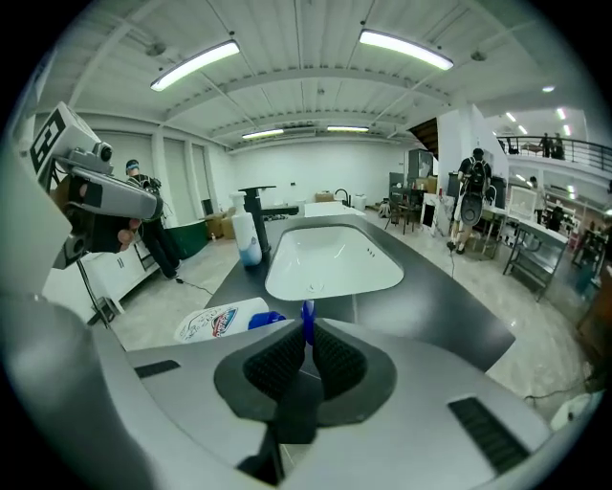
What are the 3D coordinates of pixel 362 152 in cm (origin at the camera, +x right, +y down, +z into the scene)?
(185.6, -328.2, 431.6)

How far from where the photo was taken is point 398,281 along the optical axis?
0.262 m

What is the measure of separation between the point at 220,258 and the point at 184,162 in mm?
2891

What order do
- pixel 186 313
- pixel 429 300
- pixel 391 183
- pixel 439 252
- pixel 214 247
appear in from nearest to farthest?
1. pixel 429 300
2. pixel 186 313
3. pixel 439 252
4. pixel 214 247
5. pixel 391 183

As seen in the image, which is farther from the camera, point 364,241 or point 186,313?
point 186,313

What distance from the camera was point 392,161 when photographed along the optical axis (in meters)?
4.389

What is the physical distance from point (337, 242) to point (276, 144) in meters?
4.942

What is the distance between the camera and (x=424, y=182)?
116.56 inches

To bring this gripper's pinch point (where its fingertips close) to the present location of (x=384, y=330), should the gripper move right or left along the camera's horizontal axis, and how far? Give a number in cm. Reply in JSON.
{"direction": "right", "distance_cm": 10.9}

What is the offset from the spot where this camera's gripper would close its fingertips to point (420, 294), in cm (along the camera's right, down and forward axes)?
(20.8, 3.1, 11.2)

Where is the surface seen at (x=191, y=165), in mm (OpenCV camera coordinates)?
(-2924, -2062, 2742)

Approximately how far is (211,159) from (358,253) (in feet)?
16.286

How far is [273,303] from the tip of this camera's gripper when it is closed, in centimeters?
14.4

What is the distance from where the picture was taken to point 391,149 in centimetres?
422.2

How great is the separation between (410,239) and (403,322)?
2873mm

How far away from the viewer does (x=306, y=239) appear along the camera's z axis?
2.042 ft

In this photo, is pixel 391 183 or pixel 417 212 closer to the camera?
pixel 417 212

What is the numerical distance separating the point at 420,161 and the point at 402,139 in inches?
58.25

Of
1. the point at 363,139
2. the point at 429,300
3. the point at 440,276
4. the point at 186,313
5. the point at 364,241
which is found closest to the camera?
the point at 429,300

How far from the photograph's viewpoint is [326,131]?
392.8cm

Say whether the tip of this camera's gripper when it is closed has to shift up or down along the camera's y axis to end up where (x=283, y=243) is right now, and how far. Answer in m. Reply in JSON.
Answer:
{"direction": "up", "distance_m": 0.068}

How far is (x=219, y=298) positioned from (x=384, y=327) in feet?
0.933

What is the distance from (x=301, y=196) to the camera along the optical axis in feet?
15.989

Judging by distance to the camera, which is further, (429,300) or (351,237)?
(351,237)

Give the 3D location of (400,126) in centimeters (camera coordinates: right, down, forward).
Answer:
(266.0, -353.4, 308.5)

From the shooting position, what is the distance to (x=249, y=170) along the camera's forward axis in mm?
4467

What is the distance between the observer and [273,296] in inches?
9.82
